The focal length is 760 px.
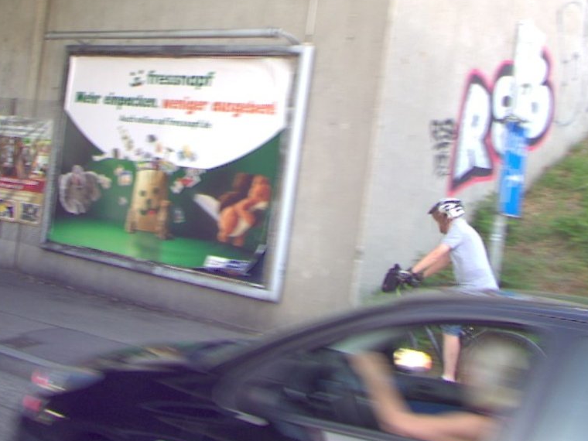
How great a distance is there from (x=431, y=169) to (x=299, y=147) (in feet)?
5.33

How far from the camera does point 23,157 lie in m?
10.7

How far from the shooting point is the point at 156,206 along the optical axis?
9.32m

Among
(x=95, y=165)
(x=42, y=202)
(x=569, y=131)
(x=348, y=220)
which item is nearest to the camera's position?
(x=348, y=220)

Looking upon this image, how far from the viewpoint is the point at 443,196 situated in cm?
932

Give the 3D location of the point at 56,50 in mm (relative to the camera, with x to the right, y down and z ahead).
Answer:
(-3377, -2327, 10545)

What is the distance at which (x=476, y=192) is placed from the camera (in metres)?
10.0

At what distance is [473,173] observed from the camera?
9.90 metres

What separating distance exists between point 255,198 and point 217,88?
140 centimetres

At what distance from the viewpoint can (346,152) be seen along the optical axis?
8216 millimetres

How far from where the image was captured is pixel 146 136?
950 centimetres

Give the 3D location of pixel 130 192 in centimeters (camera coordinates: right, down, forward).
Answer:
(-209, -35, 956)

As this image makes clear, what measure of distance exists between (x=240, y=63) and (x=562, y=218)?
4558 millimetres

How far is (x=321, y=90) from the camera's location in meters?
8.41

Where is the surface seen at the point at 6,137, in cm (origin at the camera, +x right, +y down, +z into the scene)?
(-426, -118, 1092)

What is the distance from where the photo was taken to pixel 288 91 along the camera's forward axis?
8.45 m

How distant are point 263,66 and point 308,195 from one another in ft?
4.95

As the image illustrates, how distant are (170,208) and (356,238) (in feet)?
7.99

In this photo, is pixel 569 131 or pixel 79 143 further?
pixel 569 131

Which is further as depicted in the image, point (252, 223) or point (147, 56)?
point (147, 56)

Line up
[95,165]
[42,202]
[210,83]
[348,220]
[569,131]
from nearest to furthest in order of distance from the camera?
[348,220], [210,83], [95,165], [42,202], [569,131]

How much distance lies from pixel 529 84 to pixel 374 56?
5.14 ft

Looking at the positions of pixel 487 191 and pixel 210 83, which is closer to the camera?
pixel 210 83
